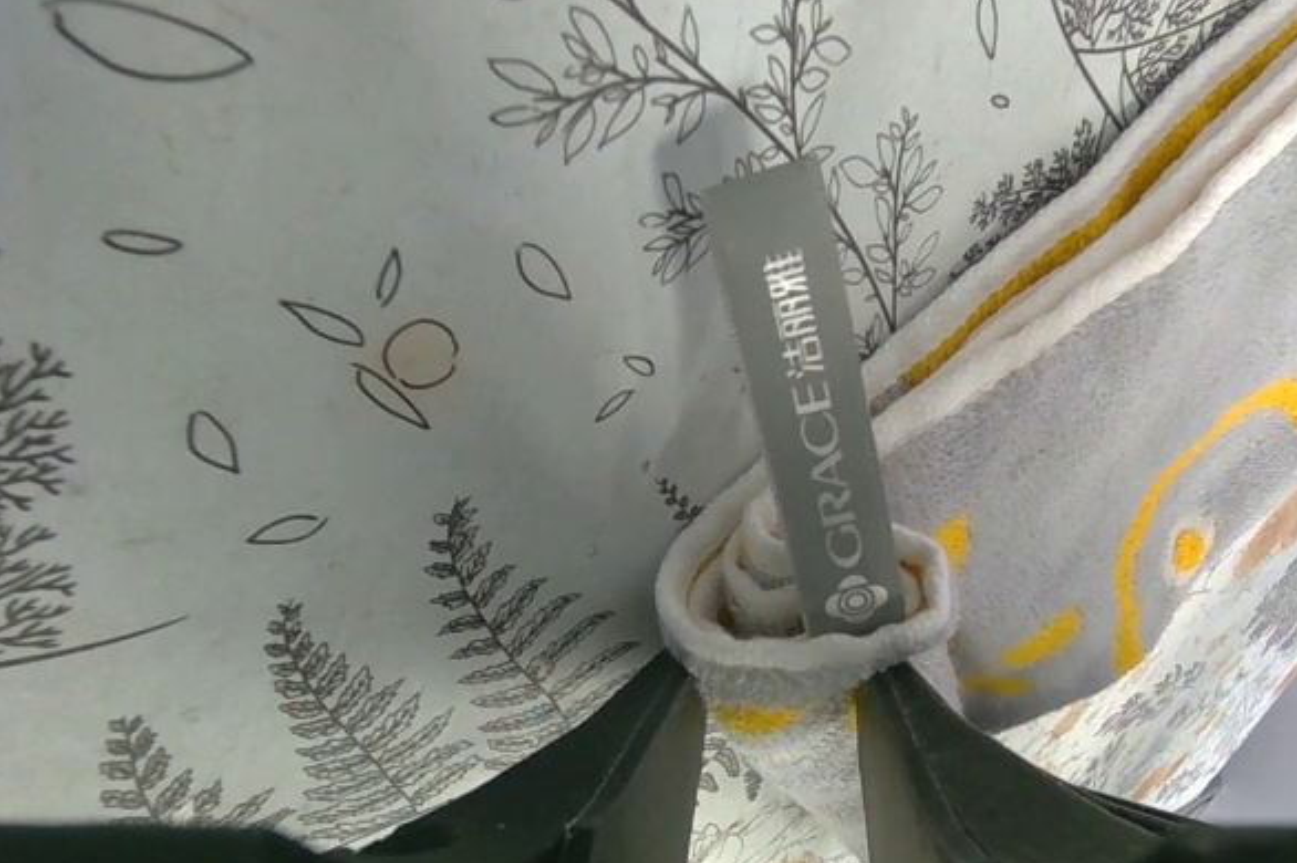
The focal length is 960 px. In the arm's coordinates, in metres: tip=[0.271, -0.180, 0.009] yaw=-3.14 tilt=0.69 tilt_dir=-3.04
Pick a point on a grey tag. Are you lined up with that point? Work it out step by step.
Grey tag: at (764, 211)
Going straight down, the gripper lands at: (776, 654)
Error right in the picture ≈ 0.002 m
Error up in the picture ≈ 0.073 m
Picture right, in the arm's axes = (cos(yaw), sin(yaw)) = (cos(-3.14), sin(-3.14)) = (-1.000, -0.002)
Picture up, in the arm's axes = (-sin(yaw), cos(yaw)) = (0.002, -1.000)
Move = error right × picture right + error up × picture up = 0.002 × (-1.000, -0.002) + 0.073 × (0.002, -1.000) = (-0.002, -0.073) m
Target = tip + move = (0.271, -0.180) + (-0.002, -0.073) = (0.269, -0.253) m
Distance to move = √((-0.002)² + (-0.073)²) = 0.073 m
Lined up (within 0.02 m)? 0.073 ≥ 0.02, so no
